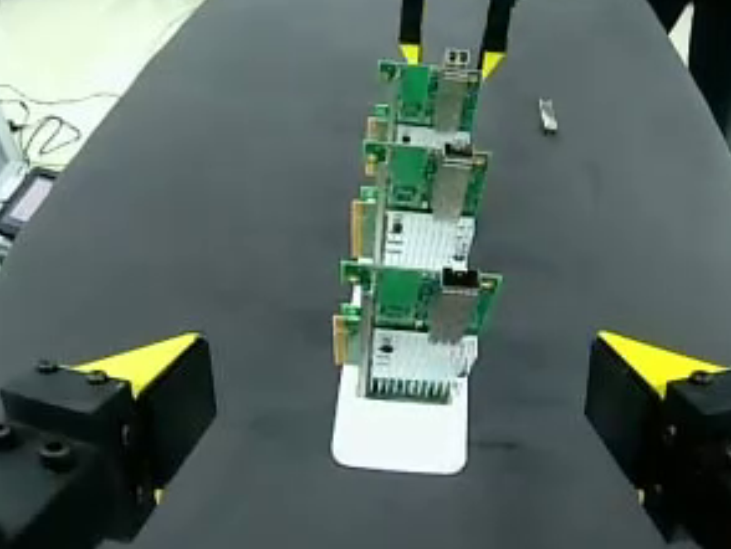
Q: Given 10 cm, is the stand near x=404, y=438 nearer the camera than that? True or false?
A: false
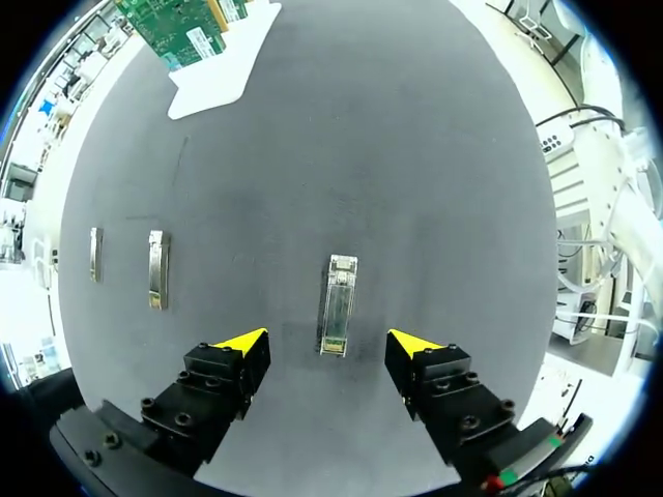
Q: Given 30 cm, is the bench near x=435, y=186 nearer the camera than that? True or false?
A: true
